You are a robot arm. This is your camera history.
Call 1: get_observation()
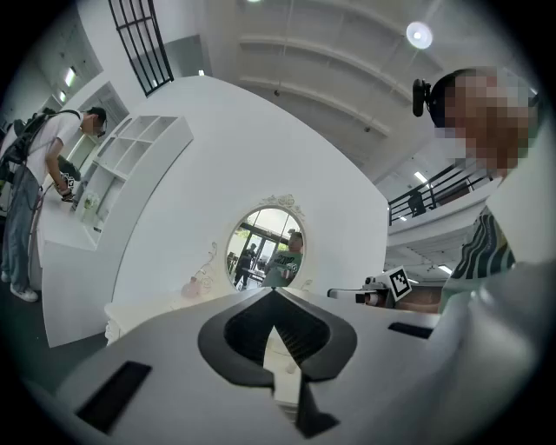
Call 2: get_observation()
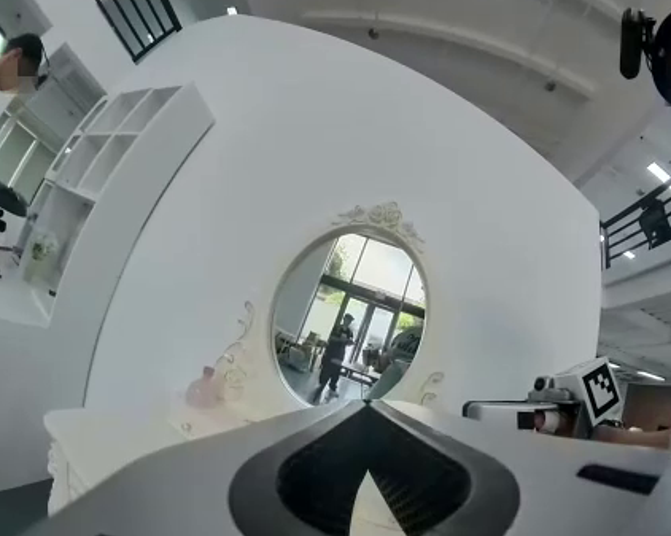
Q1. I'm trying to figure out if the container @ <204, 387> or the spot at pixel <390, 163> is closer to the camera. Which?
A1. Going with the container @ <204, 387>.

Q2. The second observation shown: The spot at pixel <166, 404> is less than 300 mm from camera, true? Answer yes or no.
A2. No.

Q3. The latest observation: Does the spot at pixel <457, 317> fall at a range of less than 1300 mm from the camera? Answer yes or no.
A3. Yes.

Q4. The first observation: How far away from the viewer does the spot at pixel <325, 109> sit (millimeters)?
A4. Maybe 3284 mm.

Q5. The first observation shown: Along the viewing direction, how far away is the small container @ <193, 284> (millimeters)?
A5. About 565 mm.

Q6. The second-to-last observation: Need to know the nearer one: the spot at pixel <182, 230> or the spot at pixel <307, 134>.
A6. That would be the spot at pixel <182, 230>.

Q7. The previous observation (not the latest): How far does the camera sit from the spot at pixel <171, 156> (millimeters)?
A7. Depth: 799 mm.

